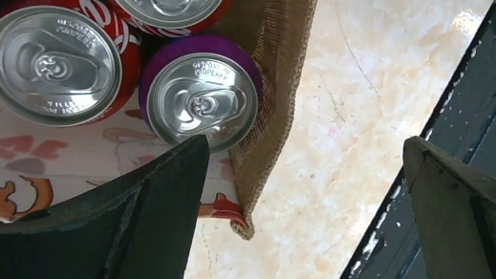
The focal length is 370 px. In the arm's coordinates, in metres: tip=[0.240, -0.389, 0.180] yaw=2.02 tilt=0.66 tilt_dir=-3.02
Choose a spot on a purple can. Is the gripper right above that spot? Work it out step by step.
Purple can: at (200, 84)
Going straight down, the gripper lands at: (293, 127)
Gap right in the image: about -0.041 m
Gap up in the image: about 0.018 m
Image right, in the arm's axes = (cos(yaw), sin(yaw)) = (cos(2.02), sin(2.02)) = (-0.434, 0.901)
Image up, in the arm's axes = (-sin(yaw), cos(yaw)) = (-0.901, -0.434)
Move = gap right * image right + gap up * image up = -0.041 * (-0.434, 0.901) + 0.018 * (-0.901, -0.434) = (0.002, -0.045) m
Target = tip + move = (0.240, -0.389) + (0.002, -0.045) = (0.242, -0.434) m
Length of the move = sqrt(0.002^2 + (-0.045)^2) = 0.045 m
Lined up (within 0.02 m)? 0.045 >= 0.02, so no
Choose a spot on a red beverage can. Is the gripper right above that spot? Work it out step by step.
Red beverage can: at (66, 67)
Going straight down, the gripper lands at: (293, 127)
Gap right in the image: about -0.099 m
Gap up in the image: about 0.029 m
Image right, in the arm's axes = (cos(yaw), sin(yaw)) = (cos(2.02), sin(2.02)) = (-0.434, 0.901)
Image up, in the arm's axes = (-sin(yaw), cos(yaw)) = (-0.901, -0.434)
Move = gap right * image right + gap up * image up = -0.099 * (-0.434, 0.901) + 0.029 * (-0.901, -0.434) = (0.017, -0.102) m
Target = tip + move = (0.240, -0.389) + (0.017, -0.102) = (0.257, -0.491) m
Length of the move = sqrt(0.017^2 + (-0.102)^2) = 0.103 m
Lined up (within 0.02 m)? 0.103 >= 0.02, so no
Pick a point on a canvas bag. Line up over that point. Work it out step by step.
Canvas bag: at (45, 165)
Going straight down, the gripper lands at: (293, 127)
Gap right in the image: about -0.116 m
Gap up in the image: about -0.017 m
Image right, in the arm's axes = (cos(yaw), sin(yaw)) = (cos(2.02), sin(2.02)) = (-0.434, 0.901)
Image up, in the arm's axes = (-sin(yaw), cos(yaw)) = (-0.901, -0.434)
Move = gap right * image right + gap up * image up = -0.116 * (-0.434, 0.901) + (-0.017) * (-0.901, -0.434) = (0.066, -0.097) m
Target = tip + move = (0.240, -0.389) + (0.066, -0.097) = (0.306, -0.486) m
Length of the move = sqrt(0.066^2 + (-0.097)^2) = 0.117 m
Lined up before moving (within 0.02 m)? 0.117 >= 0.02, so no
